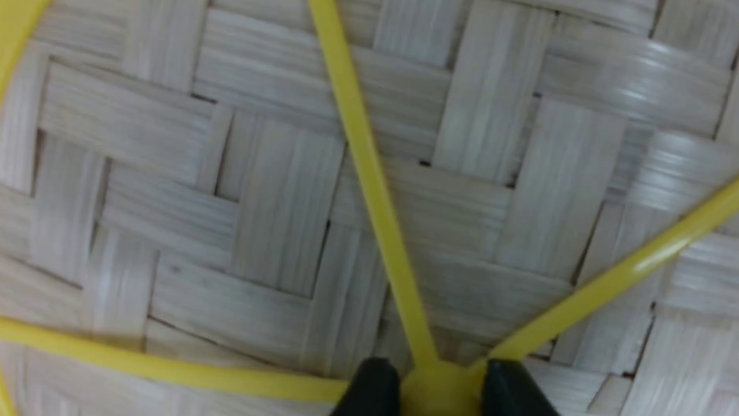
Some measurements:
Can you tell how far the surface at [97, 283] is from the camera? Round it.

About 13 centimeters

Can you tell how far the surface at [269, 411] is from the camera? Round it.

About 13 centimeters

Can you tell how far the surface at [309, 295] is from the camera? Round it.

About 12 centimeters

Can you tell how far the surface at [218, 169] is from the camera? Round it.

About 12 centimeters

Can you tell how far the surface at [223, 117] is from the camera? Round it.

About 12 centimeters

